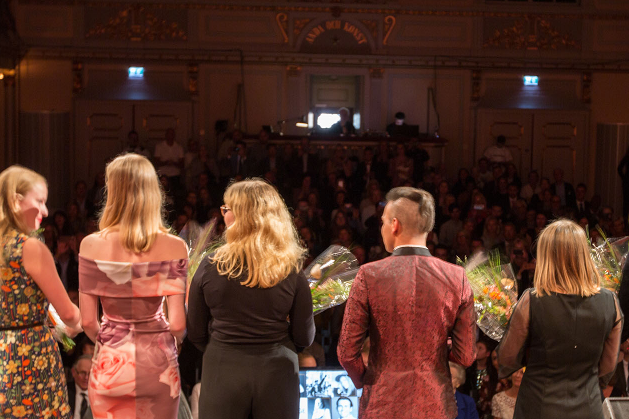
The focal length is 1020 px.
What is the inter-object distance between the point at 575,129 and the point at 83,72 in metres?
7.73

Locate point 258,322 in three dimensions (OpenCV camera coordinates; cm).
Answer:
(-16, 33, 298)

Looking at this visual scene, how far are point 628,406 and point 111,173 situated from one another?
115 inches

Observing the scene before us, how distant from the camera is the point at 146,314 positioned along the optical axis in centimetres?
306

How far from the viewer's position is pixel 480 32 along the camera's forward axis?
16003 millimetres

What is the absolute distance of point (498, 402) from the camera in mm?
5430

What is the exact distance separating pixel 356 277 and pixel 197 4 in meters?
13.4

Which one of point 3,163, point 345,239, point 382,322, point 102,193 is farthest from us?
point 3,163

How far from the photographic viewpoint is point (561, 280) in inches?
115

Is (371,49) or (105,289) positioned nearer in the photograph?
(105,289)

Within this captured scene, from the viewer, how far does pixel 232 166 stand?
44.8 feet

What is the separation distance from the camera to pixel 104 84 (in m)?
16.1

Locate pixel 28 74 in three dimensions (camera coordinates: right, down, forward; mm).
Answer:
(-4364, -2061, 16042)

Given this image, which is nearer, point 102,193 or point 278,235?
point 278,235

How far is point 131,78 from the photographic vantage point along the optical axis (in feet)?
52.6

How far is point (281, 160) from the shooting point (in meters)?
14.2

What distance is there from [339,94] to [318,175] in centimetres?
272

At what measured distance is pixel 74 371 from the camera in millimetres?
5719

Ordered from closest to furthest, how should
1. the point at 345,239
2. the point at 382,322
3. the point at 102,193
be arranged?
1. the point at 382,322
2. the point at 345,239
3. the point at 102,193

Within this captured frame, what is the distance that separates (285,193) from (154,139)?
3475 mm

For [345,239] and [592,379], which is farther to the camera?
[345,239]

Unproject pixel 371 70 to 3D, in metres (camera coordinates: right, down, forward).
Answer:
(0.89, -2.17, 15.99)

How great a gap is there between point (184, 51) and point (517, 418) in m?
13.5
